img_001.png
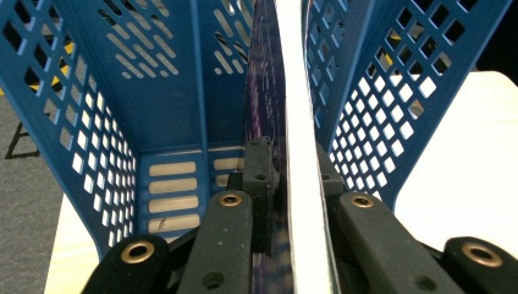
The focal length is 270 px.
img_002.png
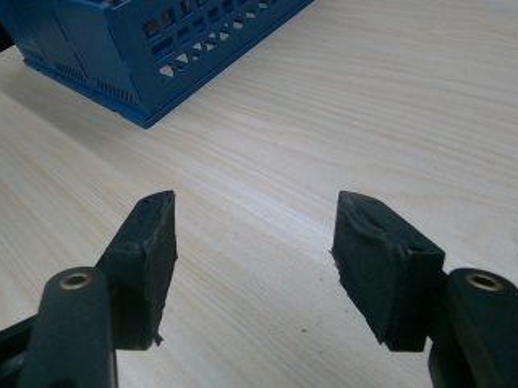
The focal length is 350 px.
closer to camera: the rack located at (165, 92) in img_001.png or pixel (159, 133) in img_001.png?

rack located at (165, 92) in img_001.png

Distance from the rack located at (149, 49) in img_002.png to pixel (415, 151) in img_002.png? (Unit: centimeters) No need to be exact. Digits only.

20

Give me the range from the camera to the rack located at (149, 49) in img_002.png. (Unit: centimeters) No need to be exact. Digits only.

25

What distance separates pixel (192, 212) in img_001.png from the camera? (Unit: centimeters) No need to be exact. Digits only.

32

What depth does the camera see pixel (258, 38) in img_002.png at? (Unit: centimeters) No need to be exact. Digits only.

34

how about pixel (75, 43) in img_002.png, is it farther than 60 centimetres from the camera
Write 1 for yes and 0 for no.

0

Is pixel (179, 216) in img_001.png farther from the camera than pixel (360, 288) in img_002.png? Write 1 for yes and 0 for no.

1

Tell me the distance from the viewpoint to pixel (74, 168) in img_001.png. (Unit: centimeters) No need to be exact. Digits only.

17

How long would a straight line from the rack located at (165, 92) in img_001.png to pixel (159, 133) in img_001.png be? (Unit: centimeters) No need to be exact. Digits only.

7

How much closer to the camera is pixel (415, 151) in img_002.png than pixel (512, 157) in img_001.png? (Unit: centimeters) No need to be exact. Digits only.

20

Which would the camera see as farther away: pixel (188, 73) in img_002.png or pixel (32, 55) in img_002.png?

pixel (32, 55) in img_002.png

